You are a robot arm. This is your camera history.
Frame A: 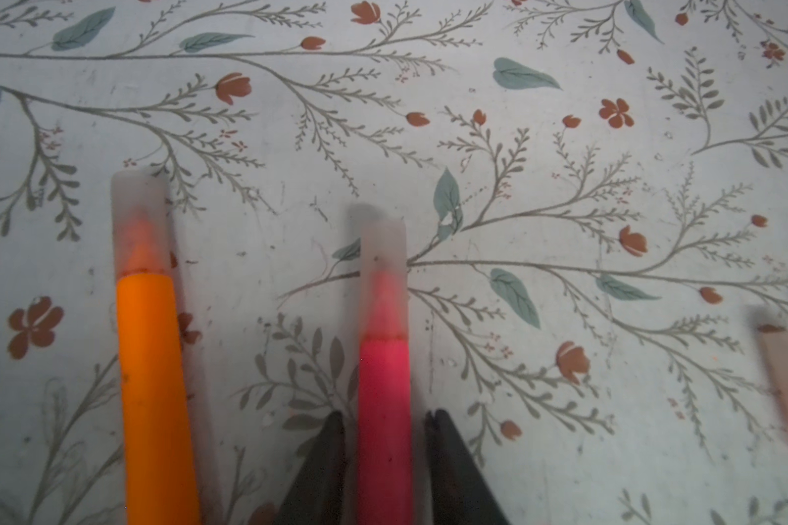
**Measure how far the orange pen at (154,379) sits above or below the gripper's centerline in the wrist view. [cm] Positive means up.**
+1.5

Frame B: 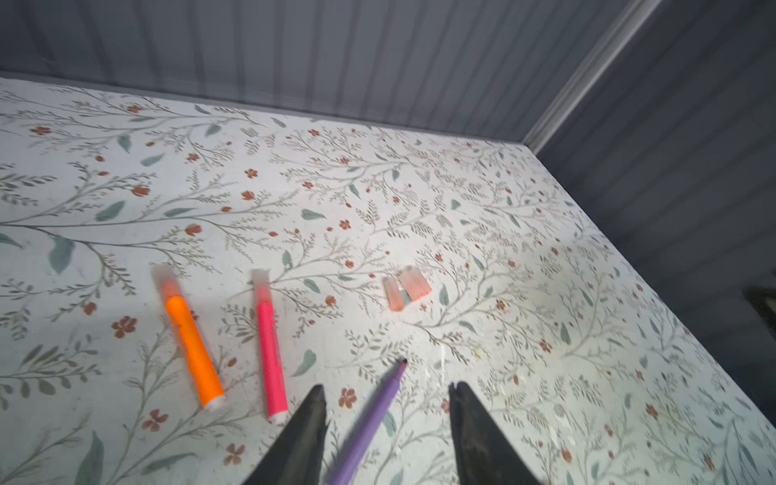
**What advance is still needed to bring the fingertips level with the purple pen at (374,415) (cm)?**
9.3

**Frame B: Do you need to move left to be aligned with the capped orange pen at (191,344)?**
Yes

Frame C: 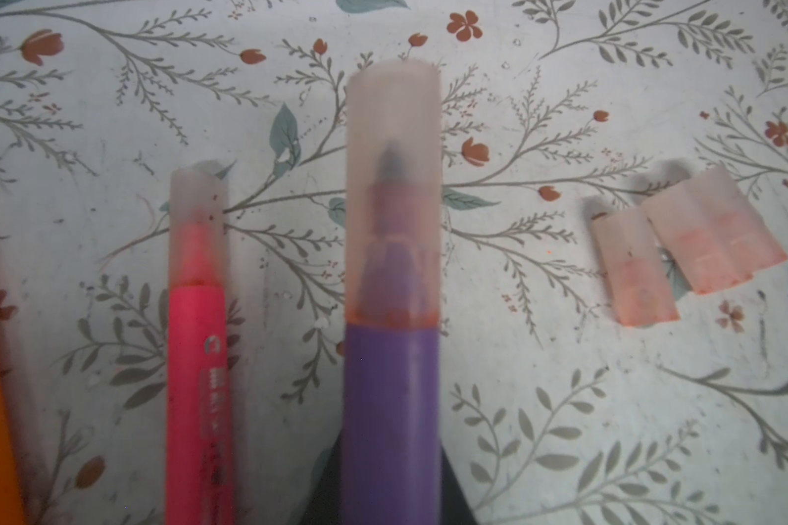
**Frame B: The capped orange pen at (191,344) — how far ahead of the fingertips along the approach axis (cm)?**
10.7

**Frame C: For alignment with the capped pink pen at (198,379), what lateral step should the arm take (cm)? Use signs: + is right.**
-4.9

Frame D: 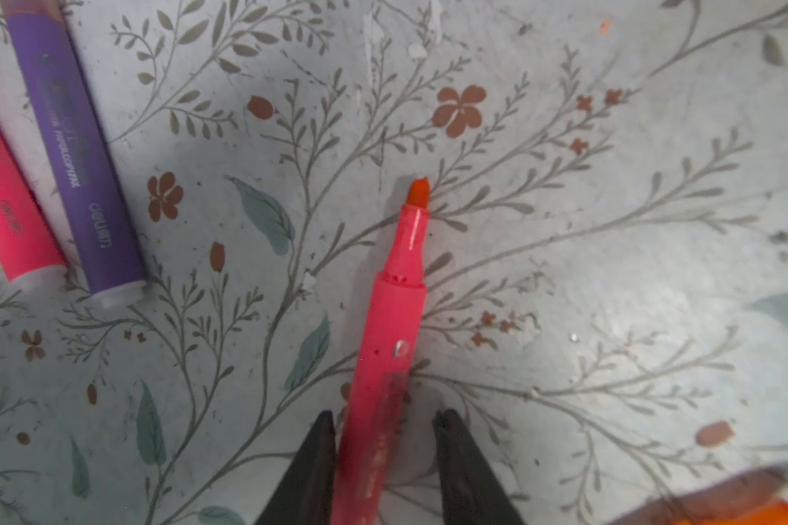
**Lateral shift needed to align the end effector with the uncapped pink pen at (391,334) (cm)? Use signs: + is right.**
+0.2

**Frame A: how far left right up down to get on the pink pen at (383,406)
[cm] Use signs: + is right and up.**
+0.0, +0.9

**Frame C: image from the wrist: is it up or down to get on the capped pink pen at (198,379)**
up

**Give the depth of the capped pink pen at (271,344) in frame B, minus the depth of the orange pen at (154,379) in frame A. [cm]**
15.5

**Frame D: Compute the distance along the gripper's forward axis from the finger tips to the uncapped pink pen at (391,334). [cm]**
0.6

